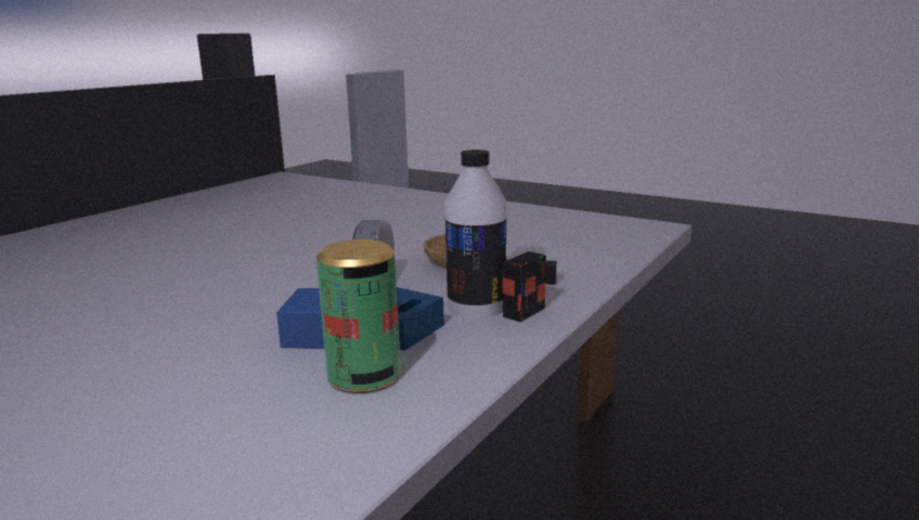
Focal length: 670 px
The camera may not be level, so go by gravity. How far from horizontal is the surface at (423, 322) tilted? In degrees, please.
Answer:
90
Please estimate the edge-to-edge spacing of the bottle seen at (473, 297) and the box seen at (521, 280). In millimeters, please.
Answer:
8
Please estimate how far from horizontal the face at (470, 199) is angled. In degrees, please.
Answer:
60
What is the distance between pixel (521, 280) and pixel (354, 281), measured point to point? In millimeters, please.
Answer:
217
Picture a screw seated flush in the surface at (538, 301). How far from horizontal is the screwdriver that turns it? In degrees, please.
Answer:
0
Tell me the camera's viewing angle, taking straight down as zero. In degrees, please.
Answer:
71
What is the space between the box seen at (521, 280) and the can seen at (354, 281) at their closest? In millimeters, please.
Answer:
153
